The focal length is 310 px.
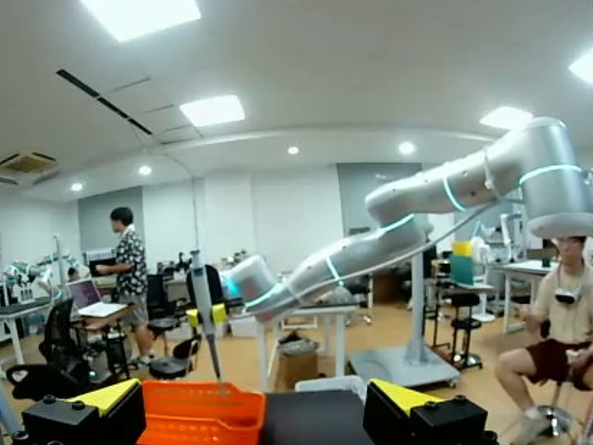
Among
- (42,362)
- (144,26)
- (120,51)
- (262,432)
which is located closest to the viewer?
(262,432)

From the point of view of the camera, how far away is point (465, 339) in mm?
2349

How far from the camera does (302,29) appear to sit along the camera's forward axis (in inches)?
74.86

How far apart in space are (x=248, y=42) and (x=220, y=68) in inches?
16.16

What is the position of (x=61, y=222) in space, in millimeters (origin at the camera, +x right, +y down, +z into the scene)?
(-4664, -193, 4820)

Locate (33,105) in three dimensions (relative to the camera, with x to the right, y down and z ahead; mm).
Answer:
(-2220, -1184, 1816)

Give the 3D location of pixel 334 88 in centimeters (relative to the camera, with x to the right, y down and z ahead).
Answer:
(41.9, -137.0, 289.6)

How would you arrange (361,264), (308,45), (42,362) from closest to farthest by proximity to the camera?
(361,264), (308,45), (42,362)

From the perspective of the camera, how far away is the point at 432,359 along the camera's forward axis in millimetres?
2208

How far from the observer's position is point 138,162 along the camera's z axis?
392.3 centimetres

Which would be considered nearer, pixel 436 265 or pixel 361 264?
pixel 361 264

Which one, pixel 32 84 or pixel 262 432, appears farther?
pixel 32 84

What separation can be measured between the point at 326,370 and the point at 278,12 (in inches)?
108.70

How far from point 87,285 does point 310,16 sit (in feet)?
8.571

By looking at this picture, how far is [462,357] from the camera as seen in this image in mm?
2243

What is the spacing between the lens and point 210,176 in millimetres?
5142

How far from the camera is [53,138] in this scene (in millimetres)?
2584

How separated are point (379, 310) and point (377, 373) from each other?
2565mm

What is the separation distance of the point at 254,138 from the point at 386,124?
1.794 meters

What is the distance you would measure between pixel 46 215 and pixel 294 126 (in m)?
4.778

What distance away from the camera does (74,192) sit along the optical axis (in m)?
4.615

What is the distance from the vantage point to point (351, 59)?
7.709 ft
